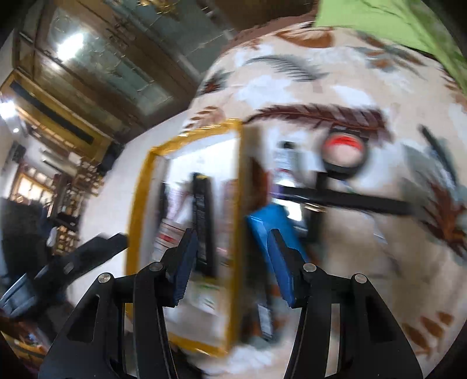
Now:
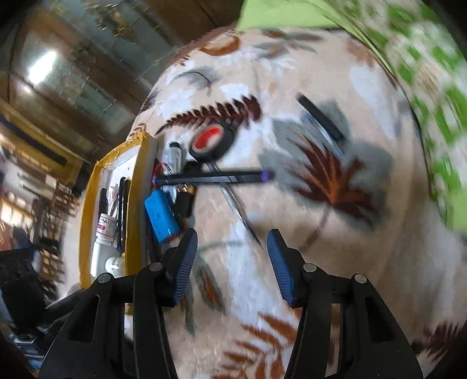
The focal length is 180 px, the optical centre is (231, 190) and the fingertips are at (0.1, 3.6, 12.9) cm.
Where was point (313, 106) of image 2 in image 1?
[432, 140]
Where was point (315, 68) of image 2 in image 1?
[428, 97]
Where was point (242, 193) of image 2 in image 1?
[387, 224]
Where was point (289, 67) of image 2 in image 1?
[407, 88]
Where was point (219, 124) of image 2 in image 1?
[348, 134]
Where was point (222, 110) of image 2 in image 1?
[347, 116]
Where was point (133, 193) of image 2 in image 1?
[233, 199]
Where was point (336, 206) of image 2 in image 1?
[449, 244]
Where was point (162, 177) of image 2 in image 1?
[290, 189]
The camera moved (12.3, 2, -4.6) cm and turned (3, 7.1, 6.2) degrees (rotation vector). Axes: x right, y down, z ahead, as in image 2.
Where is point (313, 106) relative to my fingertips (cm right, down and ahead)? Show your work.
Match in image 1: (432, 140)
Lens distortion: too large to triangulate
Depth: about 16.8 cm
Right of the camera: about 9.1 cm
Down from the camera: about -9.3 cm
Offset = (right, down, depth) - fingertips = (9.1, -9.3, 16.8) - (0.1, 3.6, 12.9) = (9.0, -12.9, 3.9) cm
Would the fingertips close on that exact spot? no
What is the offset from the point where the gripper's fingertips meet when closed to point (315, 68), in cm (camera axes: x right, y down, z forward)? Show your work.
Match in image 1: (428, 97)
Lens distortion: too large to triangulate
Depth: about 18.6 cm
Right of the camera: about 11.6 cm
Down from the camera: about -16.9 cm
Offset = (right, down, depth) - fingertips = (11.6, -16.9, 18.6) - (0.1, 3.6, 12.9) = (11.5, -20.5, 5.7) cm
Would the fingertips close on that exact spot? no
